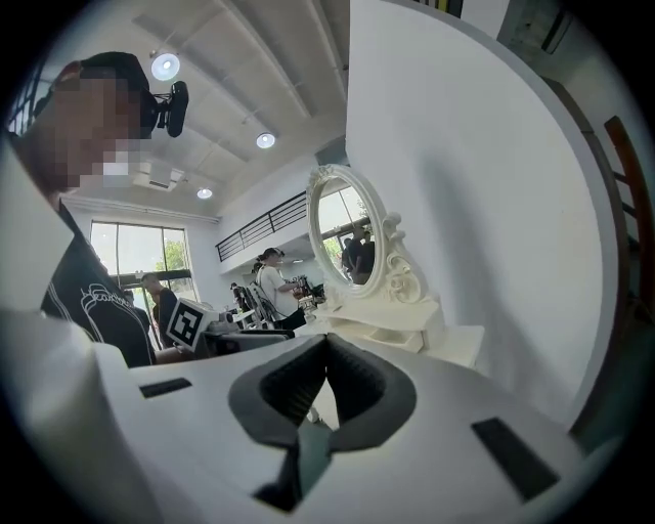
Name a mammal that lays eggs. The platypus is a mammal that lays eggs.
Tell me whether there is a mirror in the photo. Yes, there is.
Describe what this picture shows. A fisheye view past black gripper jaws shows a bright, high-ceilinged room with a white vanity and ornate oval mirror, a person in a dark cap on the left, and other people in the background.
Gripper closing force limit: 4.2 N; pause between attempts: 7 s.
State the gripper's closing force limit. 4.2 N
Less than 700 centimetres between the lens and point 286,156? yes
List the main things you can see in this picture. Black gripper jaws, people, oval mirror, white vanity, ceiling lights, windows, railing, patterned marker
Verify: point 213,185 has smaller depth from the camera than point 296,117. no
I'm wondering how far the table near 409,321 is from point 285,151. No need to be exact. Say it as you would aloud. five hundred ninety-two centimetres
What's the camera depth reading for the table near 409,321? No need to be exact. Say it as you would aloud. forty-one centimetres
